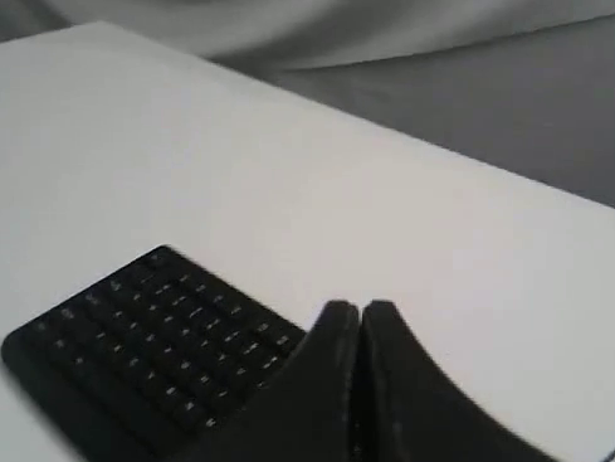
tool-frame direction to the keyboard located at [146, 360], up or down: down
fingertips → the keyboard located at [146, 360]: 327 millimetres
